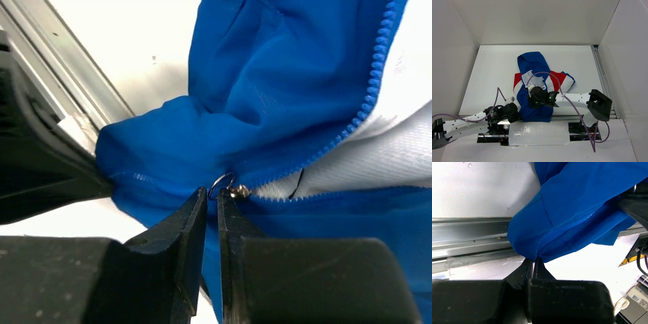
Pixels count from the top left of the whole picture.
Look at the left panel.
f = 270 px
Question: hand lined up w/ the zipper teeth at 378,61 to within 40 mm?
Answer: no

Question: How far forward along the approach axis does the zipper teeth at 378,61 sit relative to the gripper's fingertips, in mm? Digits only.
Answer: 29

